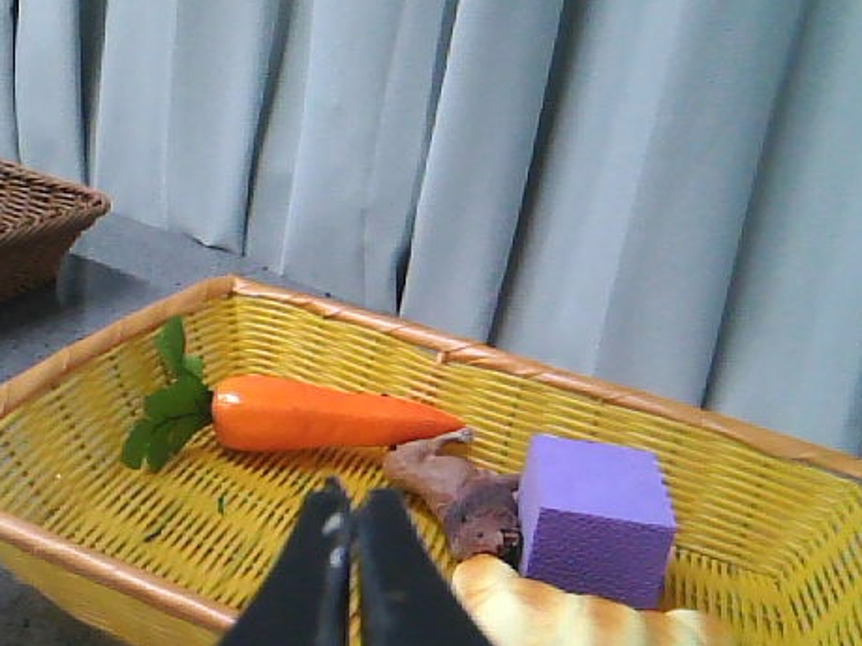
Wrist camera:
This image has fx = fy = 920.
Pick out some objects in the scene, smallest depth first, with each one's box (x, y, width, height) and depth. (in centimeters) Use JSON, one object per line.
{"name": "purple box", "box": [518, 436, 158, 172], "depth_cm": 39.7}
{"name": "orange toy carrot", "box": [122, 317, 342, 152], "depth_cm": 48.2}

